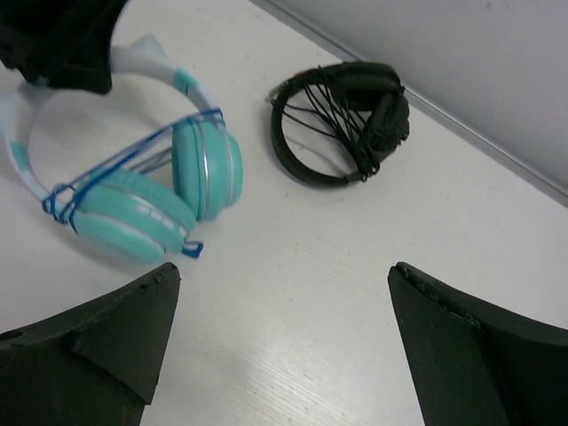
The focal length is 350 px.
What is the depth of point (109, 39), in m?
0.26
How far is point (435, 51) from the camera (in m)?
0.53
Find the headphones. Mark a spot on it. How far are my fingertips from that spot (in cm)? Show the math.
Where the fingertips would meet: at (283, 270), depth ≈ 14.9 cm
Headphones: at (356, 88), depth ≈ 43.6 cm
Ahead = object depth − fingertip depth = 43.6 − 14.9 = 28.7 cm
Right of the fingertips ≈ 8.7 cm
Down from the fingertips ≈ -18.3 cm
Straight-line distance = √(ahead² + right² + down²) = √(28.7² + 8.7² + (-18.3)²) = 35.1 cm
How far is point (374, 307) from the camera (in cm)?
40.9
